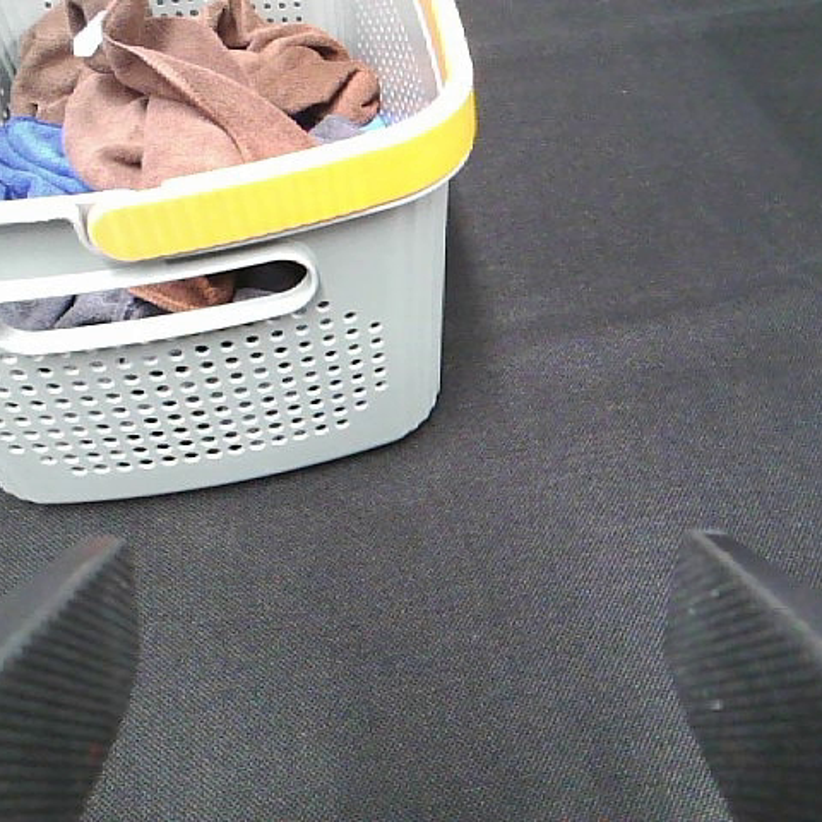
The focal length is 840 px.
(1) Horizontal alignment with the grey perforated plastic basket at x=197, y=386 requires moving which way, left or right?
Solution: Left
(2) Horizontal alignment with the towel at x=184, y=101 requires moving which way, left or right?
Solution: Left
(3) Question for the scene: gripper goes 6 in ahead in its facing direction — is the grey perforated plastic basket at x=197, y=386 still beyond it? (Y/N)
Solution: Y
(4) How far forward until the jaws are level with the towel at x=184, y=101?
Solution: 0.338 m
